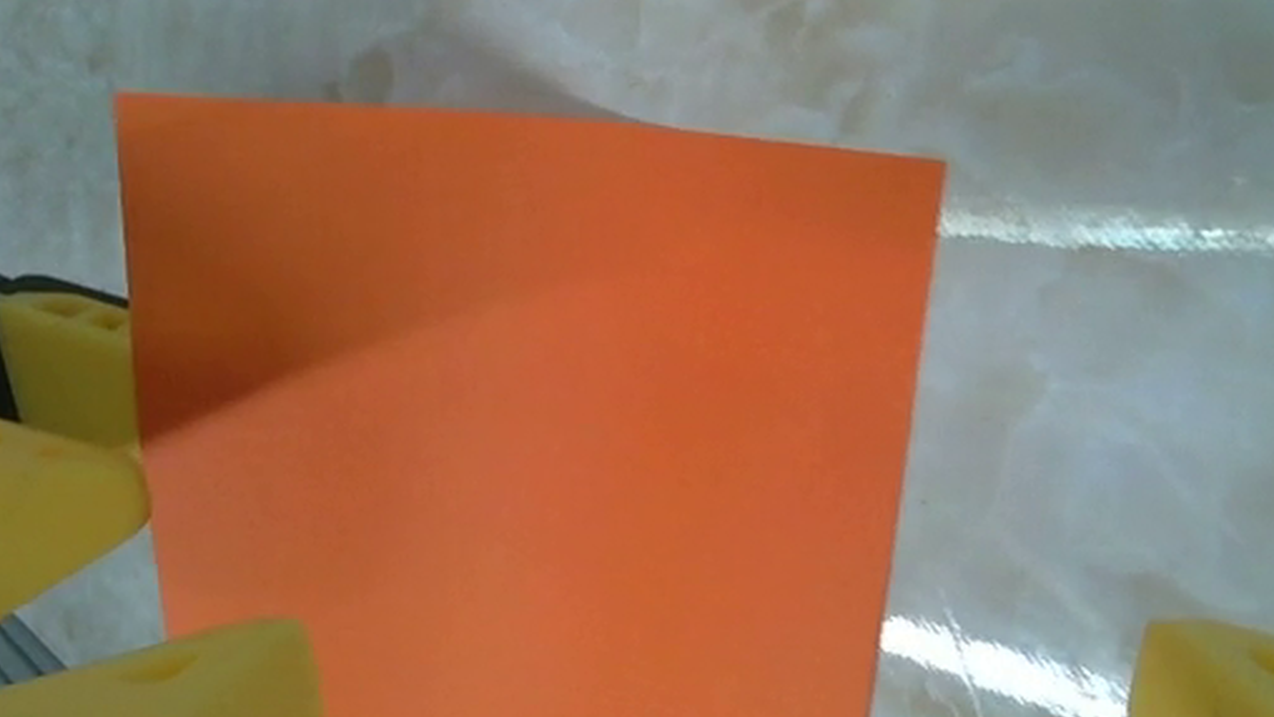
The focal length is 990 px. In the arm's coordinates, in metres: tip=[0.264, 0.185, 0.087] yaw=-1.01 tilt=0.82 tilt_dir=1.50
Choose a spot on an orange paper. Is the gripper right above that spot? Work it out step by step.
Orange paper: pixel (522, 402)
Going straight down, the gripper lands at: (1049, 518)
Gap right in the picture ≈ -0.108 m
Gap up in the picture ≈ 0.012 m
Picture right, in the arm's axes = (cos(yaw), sin(yaw)) = (cos(-1.01), sin(-1.01)) = (0.532, -0.847)
Picture up, in the arm's axes = (-sin(yaw), cos(yaw)) = (0.847, 0.532)
Move = gap right × picture right + gap up × picture up = -0.108 × (0.532, -0.847) + 0.012 × (0.847, 0.532) = (-0.047, 0.098) m
Target = tip + move = (0.264, 0.185) + (-0.047, 0.098) = (0.217, 0.283) m
Length of the move = √((-0.047)² + 0.098²) = 0.109 m
Lined up (within 0.02 m)? 0.109 ≥ 0.02, so no
